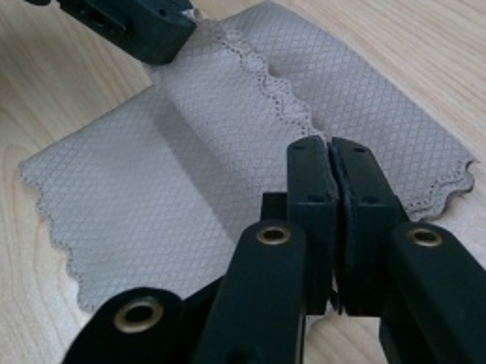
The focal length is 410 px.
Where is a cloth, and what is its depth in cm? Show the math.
Location: (152, 182)
Edge pixels: (38, 207), (398, 93)
Size in the image = √((398 − 38)² + (207 − 93)²) = 378 px
Physical size ≈ 14.5 cm
Distance = focal length × physical size ÷ size in the image = 410 × 14.5 ÷ 378 = 15.7 cm
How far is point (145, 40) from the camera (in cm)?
14.0
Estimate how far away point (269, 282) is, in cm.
5.8
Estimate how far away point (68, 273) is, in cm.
14.9
